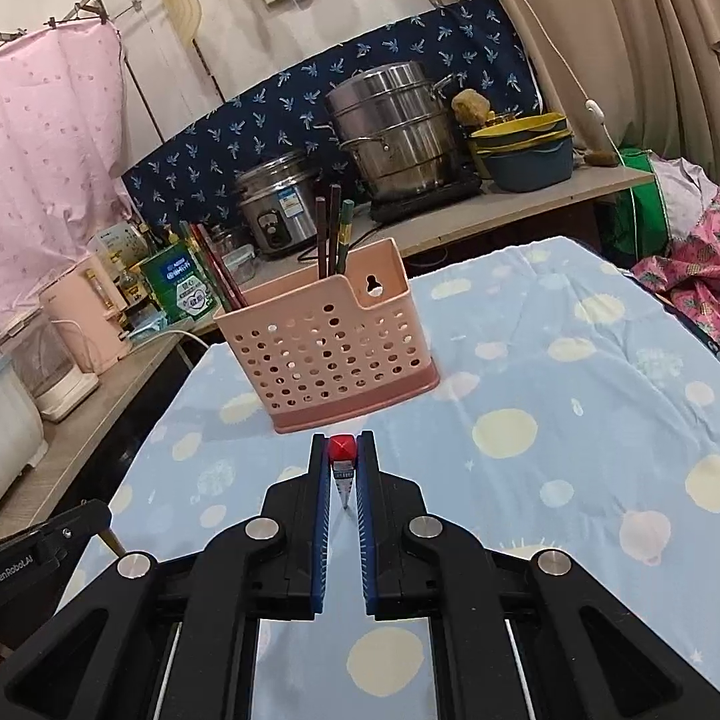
how wide would u say the pink perforated utensil holder at 328,349 is
A rough figure will do. about 18 centimetres
For the pink perforated utensil holder at 328,349 and the blue spotted cloth at 469,39, which is farther from the camera? the blue spotted cloth
